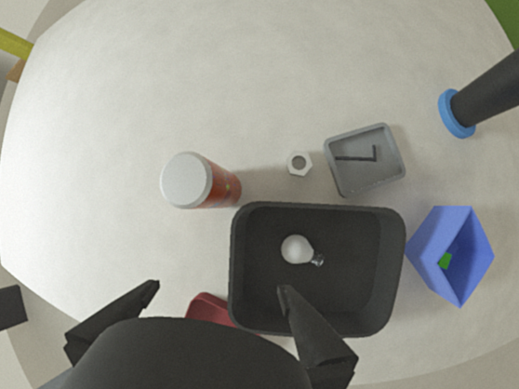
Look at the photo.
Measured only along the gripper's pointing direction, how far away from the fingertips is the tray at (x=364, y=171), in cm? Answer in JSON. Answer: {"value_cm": 18.0}
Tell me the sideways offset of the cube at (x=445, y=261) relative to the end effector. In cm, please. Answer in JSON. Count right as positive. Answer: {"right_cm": 31.9}
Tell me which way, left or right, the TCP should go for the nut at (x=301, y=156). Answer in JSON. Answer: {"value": "right"}
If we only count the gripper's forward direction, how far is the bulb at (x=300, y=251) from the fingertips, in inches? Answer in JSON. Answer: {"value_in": 5.8}
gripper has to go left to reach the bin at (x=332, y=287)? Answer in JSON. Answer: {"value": false}
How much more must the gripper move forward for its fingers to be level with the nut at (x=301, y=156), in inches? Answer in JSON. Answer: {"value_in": 7.6}
